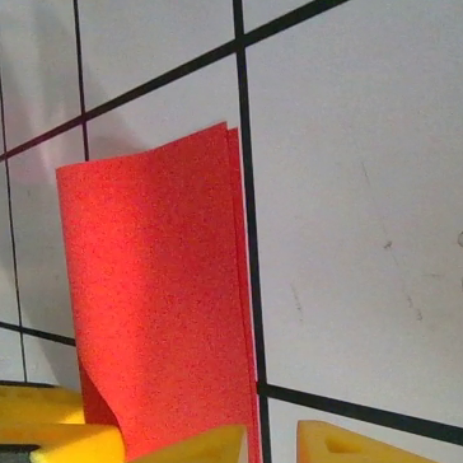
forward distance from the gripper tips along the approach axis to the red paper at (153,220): 10.1 cm
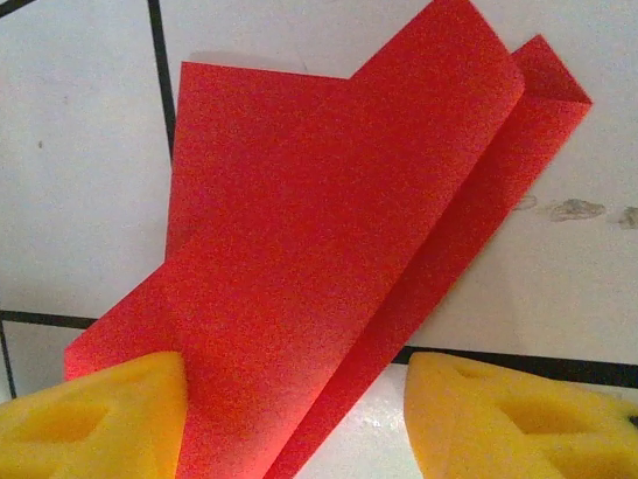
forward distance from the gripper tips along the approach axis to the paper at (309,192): 0.8 cm
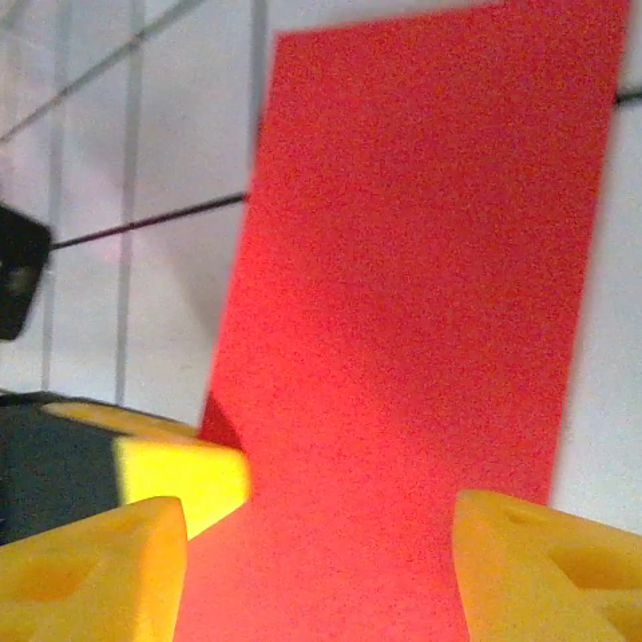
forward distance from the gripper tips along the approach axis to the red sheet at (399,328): 6.1 cm
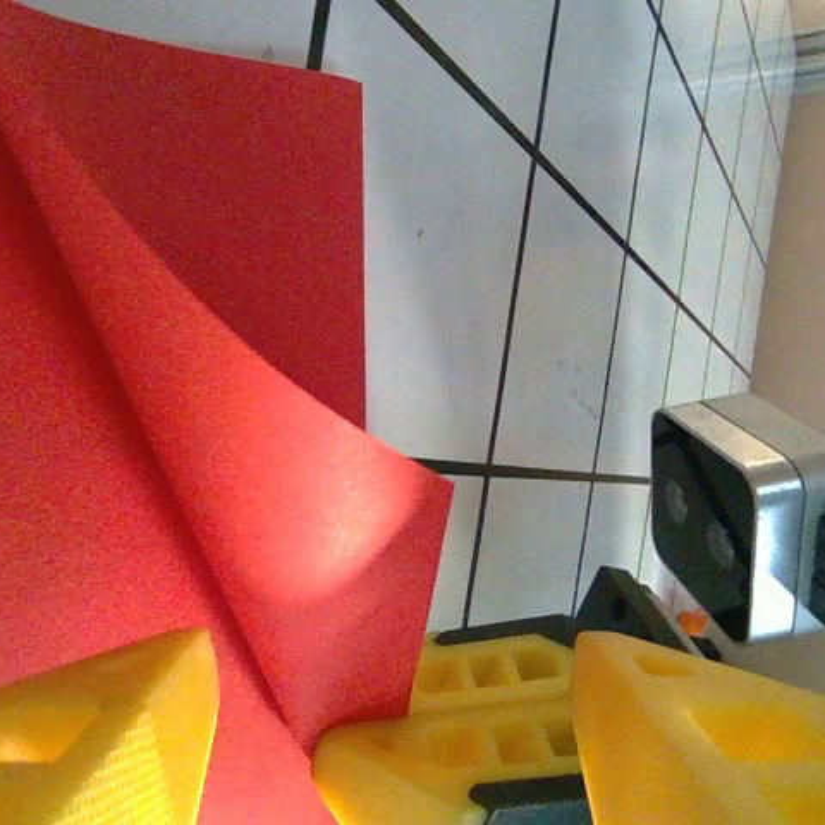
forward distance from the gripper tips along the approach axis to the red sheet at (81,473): 1.9 cm
